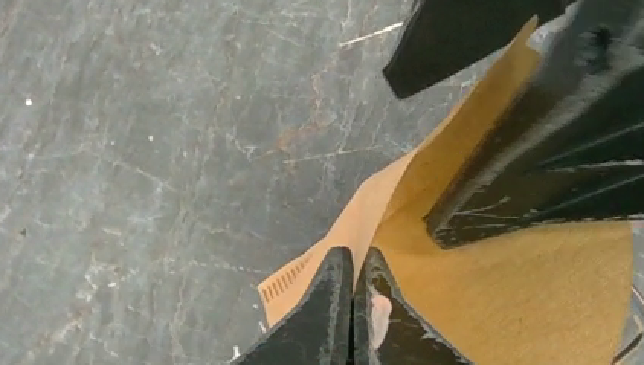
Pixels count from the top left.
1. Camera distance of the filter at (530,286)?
The filter at (530,286) sits about 6.2 inches away.
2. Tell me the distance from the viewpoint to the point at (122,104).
Roughly 17.8 inches.
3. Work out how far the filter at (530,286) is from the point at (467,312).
They're about 0.7 inches apart.
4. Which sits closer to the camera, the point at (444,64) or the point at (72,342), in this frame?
Going with the point at (444,64).
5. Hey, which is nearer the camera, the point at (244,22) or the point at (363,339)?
That would be the point at (363,339).
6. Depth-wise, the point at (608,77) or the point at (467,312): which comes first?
The point at (608,77) is closest.
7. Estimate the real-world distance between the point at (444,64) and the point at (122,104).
Roughly 11.9 inches.
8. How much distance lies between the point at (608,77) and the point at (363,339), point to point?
Somewhere around 2.6 inches.
